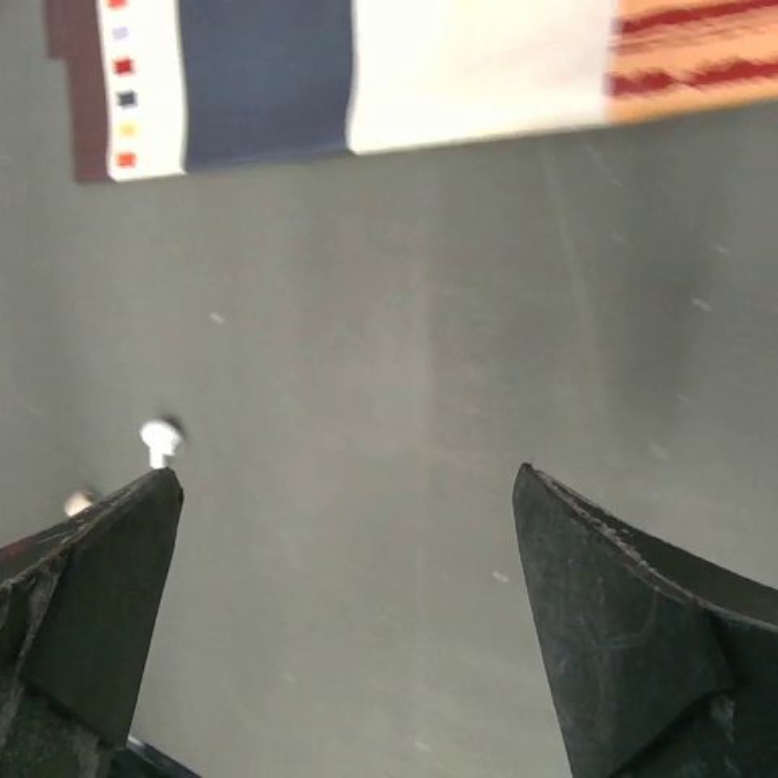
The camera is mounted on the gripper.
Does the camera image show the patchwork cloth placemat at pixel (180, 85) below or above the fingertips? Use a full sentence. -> The patchwork cloth placemat at pixel (180, 85) appears above the fingertips in the camera image.
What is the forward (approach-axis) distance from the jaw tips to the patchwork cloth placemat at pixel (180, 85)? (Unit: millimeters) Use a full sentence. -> Counting only the direction the gripper points, the patchwork cloth placemat at pixel (180, 85) is ahead of the jaw tips by 201 millimeters.
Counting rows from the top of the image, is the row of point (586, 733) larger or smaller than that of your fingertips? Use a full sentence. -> The row number is larger for point (586, 733).
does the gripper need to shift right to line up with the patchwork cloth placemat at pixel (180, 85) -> No.
